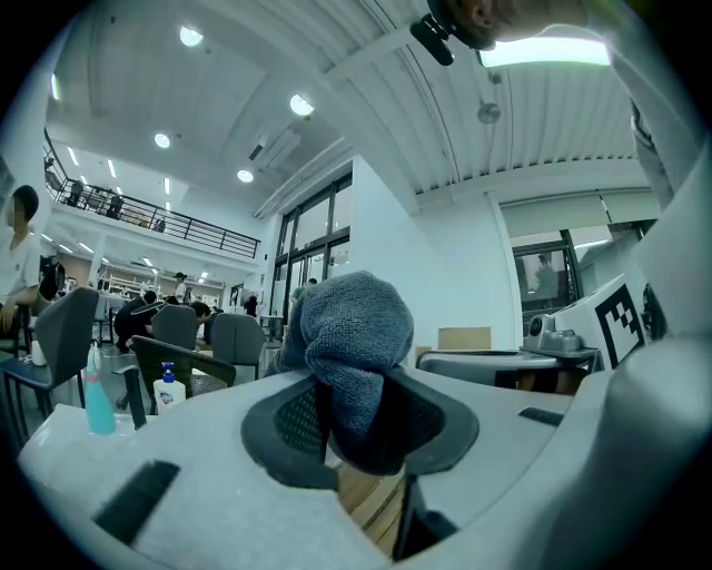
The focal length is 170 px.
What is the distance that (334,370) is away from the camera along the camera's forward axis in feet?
0.227

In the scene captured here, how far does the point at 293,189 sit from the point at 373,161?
400.7 centimetres

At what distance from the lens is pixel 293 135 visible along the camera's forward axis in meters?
3.162

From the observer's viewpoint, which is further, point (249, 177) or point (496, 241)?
point (249, 177)

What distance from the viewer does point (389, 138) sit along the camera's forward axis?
4.622ft

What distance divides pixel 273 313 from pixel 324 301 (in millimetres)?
5296

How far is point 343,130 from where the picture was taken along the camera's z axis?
1179mm

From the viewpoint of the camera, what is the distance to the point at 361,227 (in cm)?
301.9

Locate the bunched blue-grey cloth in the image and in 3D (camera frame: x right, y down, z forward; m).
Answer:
[354, 334], at (0.000, 0.023, 0.073)

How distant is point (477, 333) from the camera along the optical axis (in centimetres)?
163.8

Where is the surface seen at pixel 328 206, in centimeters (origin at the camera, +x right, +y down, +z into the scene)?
(-69.2, -198.3, 414.0)

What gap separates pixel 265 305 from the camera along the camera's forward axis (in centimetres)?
470.8

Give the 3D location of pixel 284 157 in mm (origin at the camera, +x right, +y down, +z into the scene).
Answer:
(-1939, -3417, 3773)

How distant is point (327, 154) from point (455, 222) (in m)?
3.456

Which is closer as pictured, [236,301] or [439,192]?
[439,192]

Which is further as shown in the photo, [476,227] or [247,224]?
[247,224]

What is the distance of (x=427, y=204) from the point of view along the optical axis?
2.203 metres

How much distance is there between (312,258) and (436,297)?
3.141 meters
